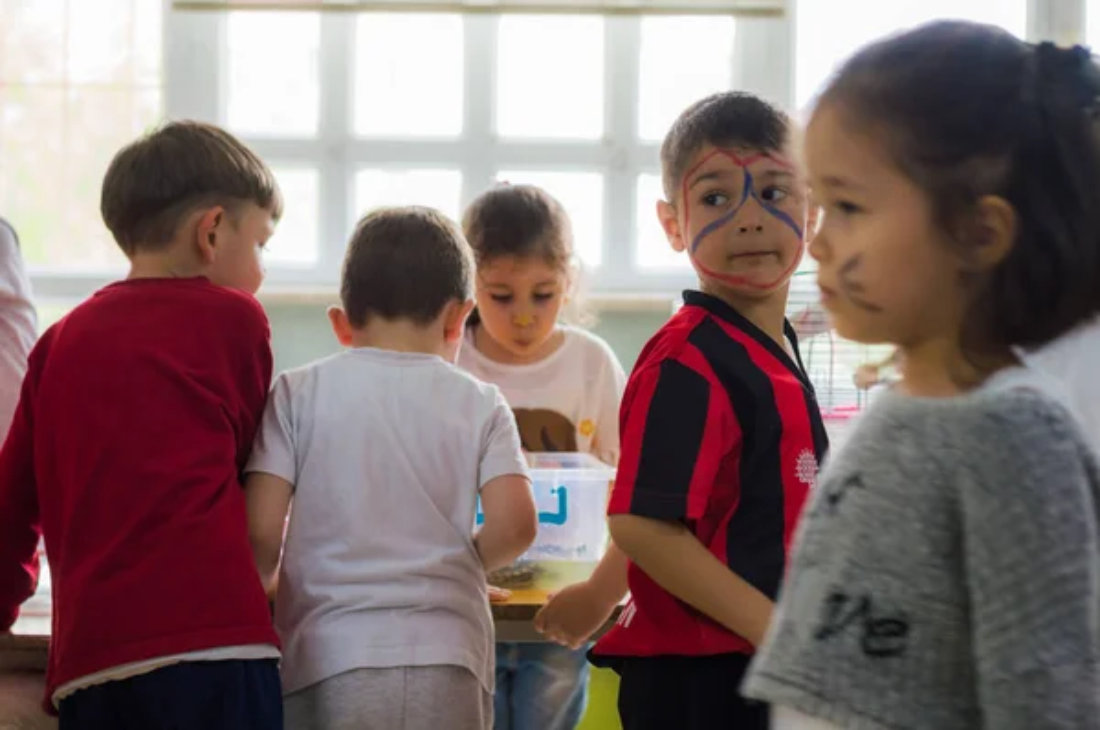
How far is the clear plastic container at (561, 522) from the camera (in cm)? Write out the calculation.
Edges: (550, 452), (550, 592)
True size ≈ 20.3 cm
Apparent size = 592 - 452 = 140 px
Focal length ≈ 1340 px
Distance from the camera = focal length * true size / apparent size = 1340 * 20.3 / 140 = 194.3 cm
